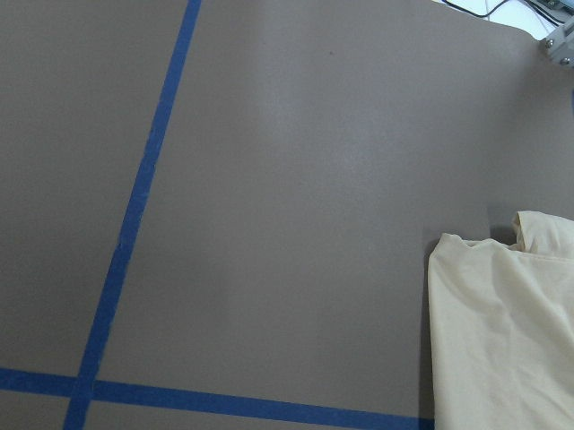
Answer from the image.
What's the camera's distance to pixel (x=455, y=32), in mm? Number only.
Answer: 423
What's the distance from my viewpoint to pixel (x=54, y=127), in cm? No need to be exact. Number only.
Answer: 26
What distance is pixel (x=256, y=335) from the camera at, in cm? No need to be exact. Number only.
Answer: 25
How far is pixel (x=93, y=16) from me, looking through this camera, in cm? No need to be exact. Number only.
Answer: 30
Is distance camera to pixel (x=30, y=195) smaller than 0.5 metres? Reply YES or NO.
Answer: YES
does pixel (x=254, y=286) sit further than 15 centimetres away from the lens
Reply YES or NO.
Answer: YES
